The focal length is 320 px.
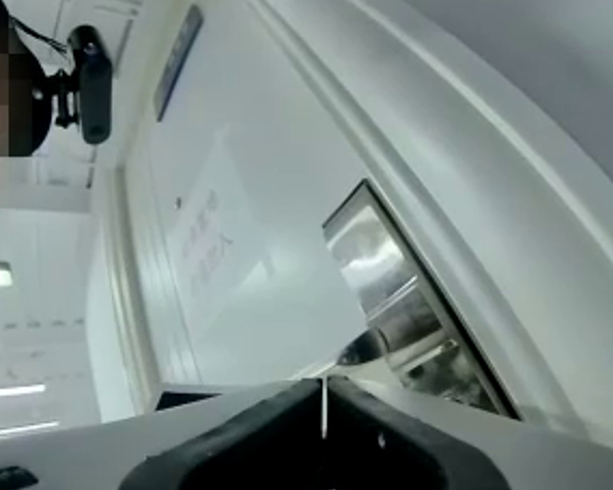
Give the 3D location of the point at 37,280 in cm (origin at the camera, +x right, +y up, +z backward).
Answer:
(-204.9, -30.1, -208.4)

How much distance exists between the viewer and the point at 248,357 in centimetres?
43.7

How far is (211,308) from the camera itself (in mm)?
520

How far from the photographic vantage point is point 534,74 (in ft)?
0.49

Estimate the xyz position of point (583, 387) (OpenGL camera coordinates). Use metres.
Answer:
(0.143, -0.077, -0.131)

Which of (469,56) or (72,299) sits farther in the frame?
(72,299)

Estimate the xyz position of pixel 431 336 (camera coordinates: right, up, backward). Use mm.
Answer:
(91, -68, -227)

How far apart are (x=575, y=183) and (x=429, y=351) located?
154 mm

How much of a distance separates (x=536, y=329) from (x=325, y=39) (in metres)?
0.28

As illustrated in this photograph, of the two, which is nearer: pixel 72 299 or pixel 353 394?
pixel 353 394

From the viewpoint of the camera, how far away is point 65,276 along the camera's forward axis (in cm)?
215.8

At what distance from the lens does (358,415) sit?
0.08m

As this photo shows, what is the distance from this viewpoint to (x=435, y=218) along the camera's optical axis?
0.20 meters

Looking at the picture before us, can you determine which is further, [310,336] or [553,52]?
[310,336]

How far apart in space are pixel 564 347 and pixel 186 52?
80.9 cm

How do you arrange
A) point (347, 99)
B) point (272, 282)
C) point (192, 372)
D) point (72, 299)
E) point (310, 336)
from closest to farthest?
1. point (347, 99)
2. point (310, 336)
3. point (272, 282)
4. point (192, 372)
5. point (72, 299)

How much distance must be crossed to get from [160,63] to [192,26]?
244 millimetres

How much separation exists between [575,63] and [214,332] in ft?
1.78

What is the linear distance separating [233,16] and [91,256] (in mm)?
1437

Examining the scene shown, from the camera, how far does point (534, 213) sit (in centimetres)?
14.4

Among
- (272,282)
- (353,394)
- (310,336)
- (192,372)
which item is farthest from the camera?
(192,372)

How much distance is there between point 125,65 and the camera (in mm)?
1074

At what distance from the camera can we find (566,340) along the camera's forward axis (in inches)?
5.43
